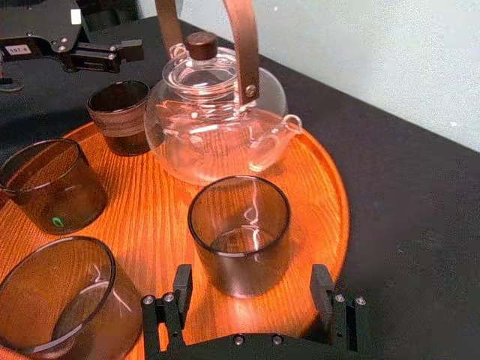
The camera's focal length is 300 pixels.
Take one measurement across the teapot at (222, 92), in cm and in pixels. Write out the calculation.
Real span ≈ 12.7 cm
Edges: (151, 92), (283, 92)
Span in the image = 283 - 151 = 132 px
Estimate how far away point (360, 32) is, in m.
0.355
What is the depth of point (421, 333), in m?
0.187
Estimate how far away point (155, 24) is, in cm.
68.5
